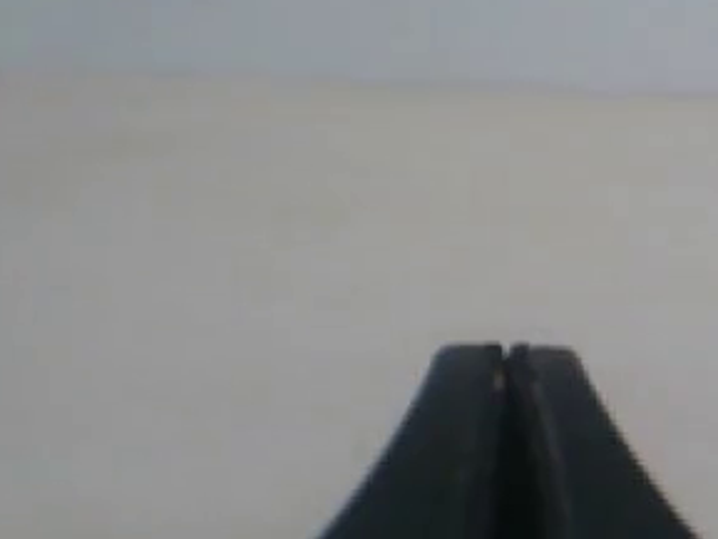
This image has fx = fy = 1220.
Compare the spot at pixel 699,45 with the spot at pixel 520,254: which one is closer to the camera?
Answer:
That would be the spot at pixel 520,254.
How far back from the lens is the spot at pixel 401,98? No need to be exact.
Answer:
673 mm.
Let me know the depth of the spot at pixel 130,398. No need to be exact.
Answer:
It's about 461 mm away.
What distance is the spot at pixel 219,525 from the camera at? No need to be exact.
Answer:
Depth: 409 mm.
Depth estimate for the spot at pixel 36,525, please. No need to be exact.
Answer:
412 mm or so.
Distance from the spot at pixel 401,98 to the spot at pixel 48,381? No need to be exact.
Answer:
I get 276 mm.
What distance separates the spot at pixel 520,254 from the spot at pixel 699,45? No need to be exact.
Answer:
About 207 mm.
